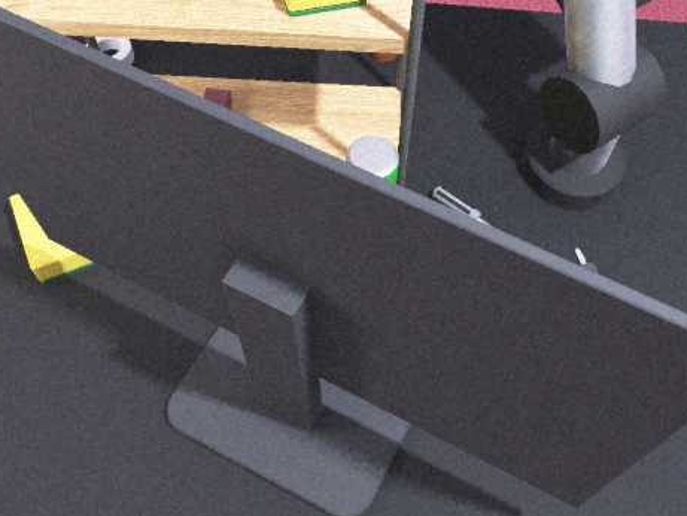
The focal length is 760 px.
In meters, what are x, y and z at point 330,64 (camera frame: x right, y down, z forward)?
(-0.018, -0.252, 0.980)

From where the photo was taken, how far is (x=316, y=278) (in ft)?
1.65

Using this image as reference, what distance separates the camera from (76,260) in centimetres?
81.9

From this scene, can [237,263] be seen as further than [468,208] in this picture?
No

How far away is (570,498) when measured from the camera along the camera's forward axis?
611 millimetres

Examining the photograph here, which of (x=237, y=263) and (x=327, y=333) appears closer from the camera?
(x=237, y=263)

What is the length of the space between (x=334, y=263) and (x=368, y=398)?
0.729ft

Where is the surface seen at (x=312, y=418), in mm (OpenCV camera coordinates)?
(-28, 149, 723)

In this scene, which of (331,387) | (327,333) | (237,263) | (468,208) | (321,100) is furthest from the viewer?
(321,100)

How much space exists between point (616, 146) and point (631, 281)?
0.541ft

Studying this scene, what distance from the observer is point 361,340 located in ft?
1.82

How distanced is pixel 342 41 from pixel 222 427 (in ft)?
1.24

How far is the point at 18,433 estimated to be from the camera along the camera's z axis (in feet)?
2.48

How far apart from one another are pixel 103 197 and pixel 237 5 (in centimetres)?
21.7

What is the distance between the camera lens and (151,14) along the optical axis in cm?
66.3

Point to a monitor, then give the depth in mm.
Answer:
(319,278), 501 mm

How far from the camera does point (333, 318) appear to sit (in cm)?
54.7

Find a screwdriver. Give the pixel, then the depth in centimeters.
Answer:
[456,203], 85.4 centimeters

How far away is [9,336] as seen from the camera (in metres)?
0.80
